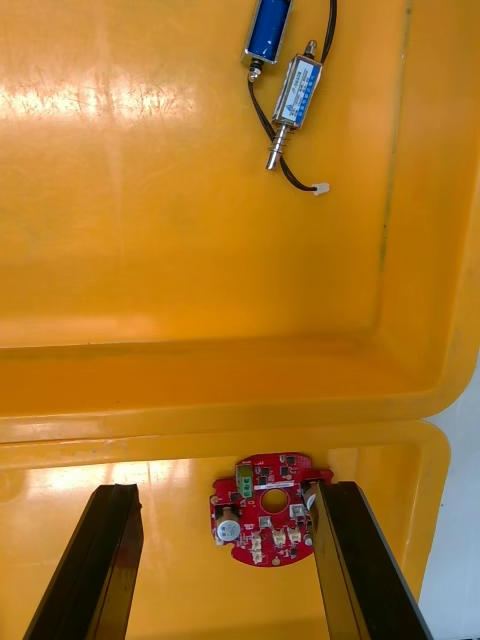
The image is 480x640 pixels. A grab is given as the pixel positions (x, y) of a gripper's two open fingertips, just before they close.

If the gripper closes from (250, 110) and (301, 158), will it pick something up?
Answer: Yes

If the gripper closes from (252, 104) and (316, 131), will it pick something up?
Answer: Yes

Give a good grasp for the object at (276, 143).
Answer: [[262, 195], [314, 34]]

